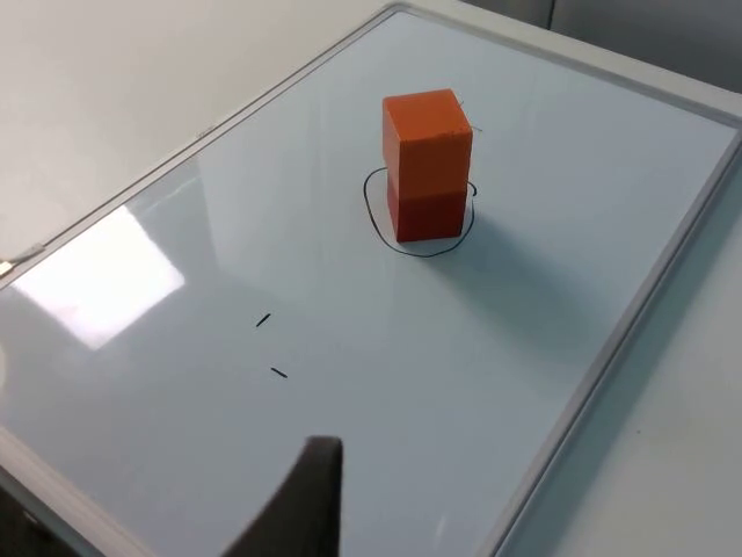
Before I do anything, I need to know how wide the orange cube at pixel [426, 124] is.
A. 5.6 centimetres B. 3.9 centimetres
A
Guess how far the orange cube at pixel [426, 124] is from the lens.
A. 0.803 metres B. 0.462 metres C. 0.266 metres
B
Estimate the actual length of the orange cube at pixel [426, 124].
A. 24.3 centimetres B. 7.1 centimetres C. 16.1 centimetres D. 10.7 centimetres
D
